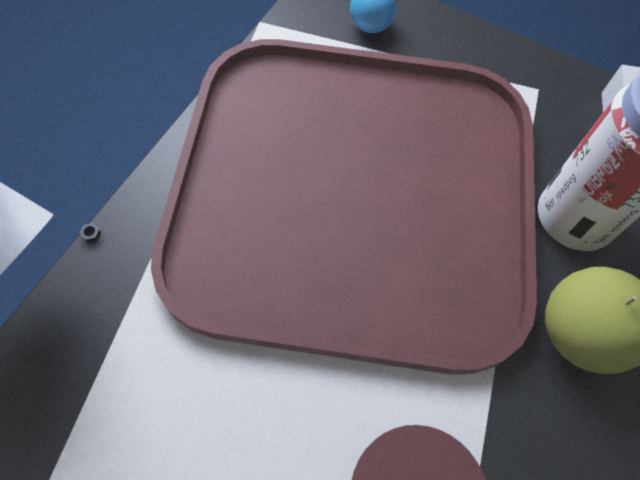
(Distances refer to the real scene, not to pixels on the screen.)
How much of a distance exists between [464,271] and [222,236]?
0.19 meters

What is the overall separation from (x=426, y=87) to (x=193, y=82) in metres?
1.28

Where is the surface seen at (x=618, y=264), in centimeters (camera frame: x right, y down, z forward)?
(23.5, 1.9, 45.4)

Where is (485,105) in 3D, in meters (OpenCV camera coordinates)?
(0.147, -0.119, 0.513)

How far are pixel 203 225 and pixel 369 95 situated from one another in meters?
0.19

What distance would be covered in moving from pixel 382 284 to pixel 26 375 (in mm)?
261

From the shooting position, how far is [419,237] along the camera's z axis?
454mm

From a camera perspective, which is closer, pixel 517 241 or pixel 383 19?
pixel 517 241

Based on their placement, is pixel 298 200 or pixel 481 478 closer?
pixel 481 478

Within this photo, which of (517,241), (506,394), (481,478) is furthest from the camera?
(517,241)

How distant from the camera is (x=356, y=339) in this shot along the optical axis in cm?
41.7

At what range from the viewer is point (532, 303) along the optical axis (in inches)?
16.55

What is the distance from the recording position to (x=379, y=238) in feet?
1.49

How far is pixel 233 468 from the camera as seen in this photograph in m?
0.38

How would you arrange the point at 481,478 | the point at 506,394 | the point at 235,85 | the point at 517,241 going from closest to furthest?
the point at 481,478, the point at 506,394, the point at 517,241, the point at 235,85

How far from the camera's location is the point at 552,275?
44.8cm

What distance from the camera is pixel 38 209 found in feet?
1.17

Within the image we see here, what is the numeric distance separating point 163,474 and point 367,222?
232 mm

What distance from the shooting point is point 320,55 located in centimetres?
52.4

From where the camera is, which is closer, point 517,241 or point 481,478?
point 481,478

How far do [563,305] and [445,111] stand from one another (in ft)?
0.68

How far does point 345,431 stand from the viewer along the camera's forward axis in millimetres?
392

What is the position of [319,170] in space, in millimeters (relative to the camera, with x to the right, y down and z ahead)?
(0, -57, 478)
